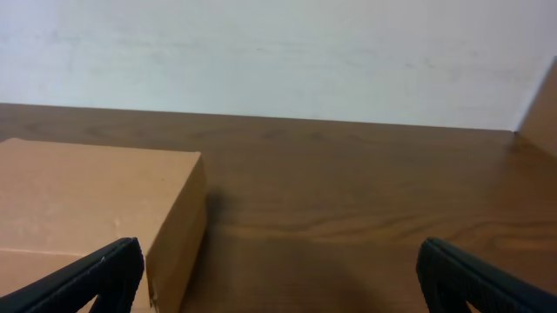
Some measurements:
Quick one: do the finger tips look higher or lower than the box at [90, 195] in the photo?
lower
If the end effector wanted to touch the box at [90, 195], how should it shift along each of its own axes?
13.9 cm to the left, 4.3 cm down, 10.5 cm forward
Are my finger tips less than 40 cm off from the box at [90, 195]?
yes
